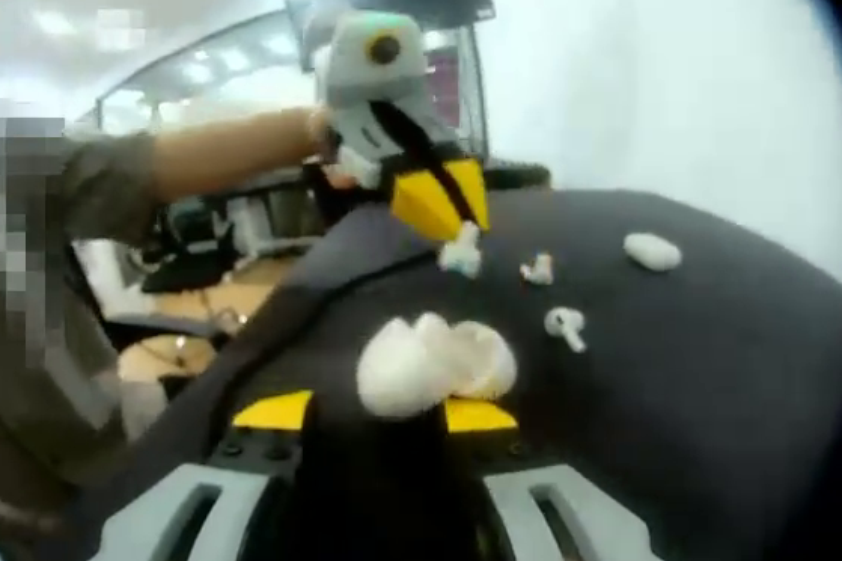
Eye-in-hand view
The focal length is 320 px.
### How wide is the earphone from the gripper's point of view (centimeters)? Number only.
1.8

